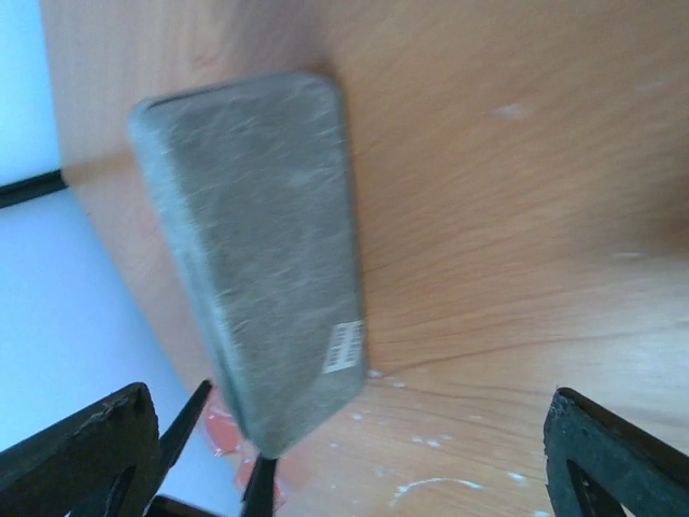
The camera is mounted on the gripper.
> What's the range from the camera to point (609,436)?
7.1 cm
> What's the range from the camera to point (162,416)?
77.2 cm
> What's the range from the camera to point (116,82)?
31.1 cm
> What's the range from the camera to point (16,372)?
68.4 cm
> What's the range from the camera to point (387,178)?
15.0 cm
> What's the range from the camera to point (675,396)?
10.8 cm
